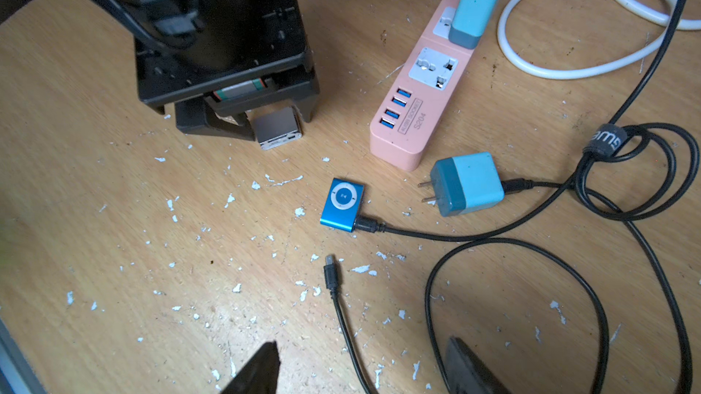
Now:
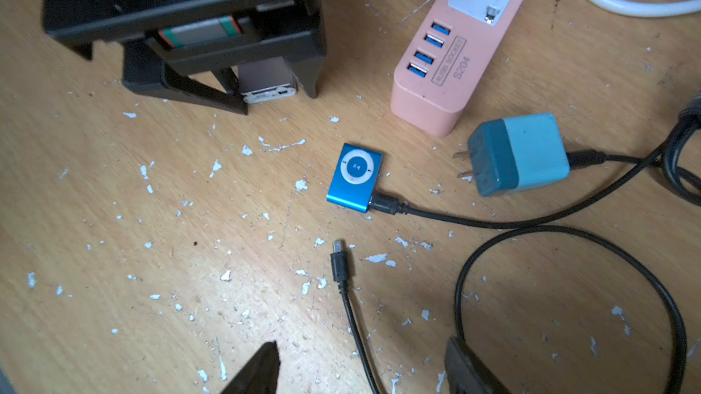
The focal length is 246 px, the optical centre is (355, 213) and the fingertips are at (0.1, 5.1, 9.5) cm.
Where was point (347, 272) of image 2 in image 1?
[337, 281]
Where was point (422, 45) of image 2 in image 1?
[390, 105]
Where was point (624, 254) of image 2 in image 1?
[556, 259]
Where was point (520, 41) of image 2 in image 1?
[468, 97]
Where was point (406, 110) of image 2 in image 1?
[381, 152]
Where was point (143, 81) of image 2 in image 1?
[191, 124]
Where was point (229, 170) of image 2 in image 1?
[241, 202]
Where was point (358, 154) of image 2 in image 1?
[344, 186]
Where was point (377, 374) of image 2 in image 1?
[364, 366]
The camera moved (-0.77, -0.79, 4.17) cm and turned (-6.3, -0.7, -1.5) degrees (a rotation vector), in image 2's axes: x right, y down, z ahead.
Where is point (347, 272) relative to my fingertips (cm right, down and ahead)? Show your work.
In image 1: (337, 281)
Lens distortion: small, but non-square pixels can throw off triangulation
Depth by eye: about 16.2 cm
Right of the camera: about -0.5 cm
Down from the camera: about 3.6 cm
Offset = (right, down, depth) - fingertips = (-0.5, 3.6, 16.2) - (0.1, 5.1, 9.5) = (-0.6, -1.5, 6.7) cm
If I closed now, would that point be between the fingertips? no
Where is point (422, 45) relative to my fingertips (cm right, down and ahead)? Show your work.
In image 1: (390, 105)
Lens distortion: small
With the camera's turn undone = (390, 105) rotated by (6.3, 0.7, 1.5) degrees = (399, 72)
Parallax in y = 72 - 45 = 27 px
Pixels from centre = 72 - 213 = -141 px
Depth = (focal length * move down - pixels from centre * move ahead) / parallax = (246 * (-0.79) - (-141) * 4.17) / 27 = (-194.34 - (-587.97)) / 27 = 393.63 / 27 = 14.6 cm
Right of the camera: about 4.0 cm
Down from the camera: about -9.3 cm
Offset = (right, down, depth) - fingertips = (4.0, -9.3, 14.6) - (0.1, 5.1, 9.5) = (3.9, -14.4, 5.1) cm
If I closed now, would that point be between the fingertips? no
